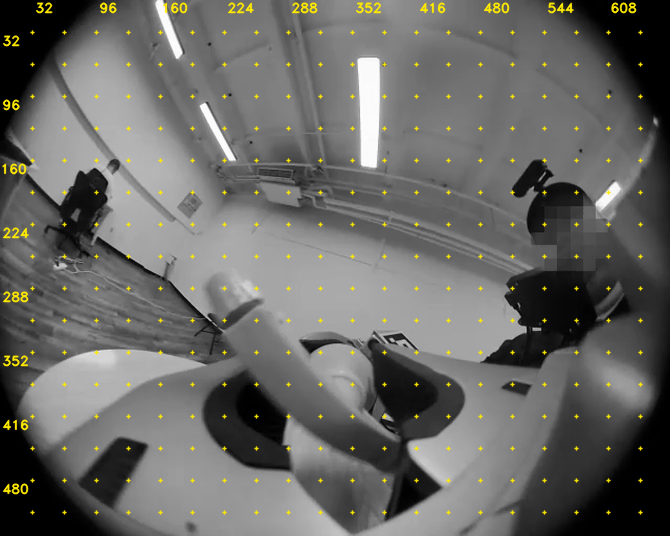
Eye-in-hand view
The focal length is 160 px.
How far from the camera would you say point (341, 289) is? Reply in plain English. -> The depth is 2.69 metres.
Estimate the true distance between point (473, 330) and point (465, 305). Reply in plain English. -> Close to 0.47 metres.
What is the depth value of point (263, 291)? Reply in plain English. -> 2.80 metres or so.
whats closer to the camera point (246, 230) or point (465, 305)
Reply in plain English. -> Point (465, 305) is nearer.
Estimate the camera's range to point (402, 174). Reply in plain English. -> It's 2.64 metres away.
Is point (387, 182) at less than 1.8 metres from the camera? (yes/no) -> no
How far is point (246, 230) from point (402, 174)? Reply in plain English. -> Just about 3.67 metres.
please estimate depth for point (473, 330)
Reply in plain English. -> Depth: 2.09 metres.
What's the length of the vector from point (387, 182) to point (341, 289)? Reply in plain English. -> My estimate is 2.28 metres.
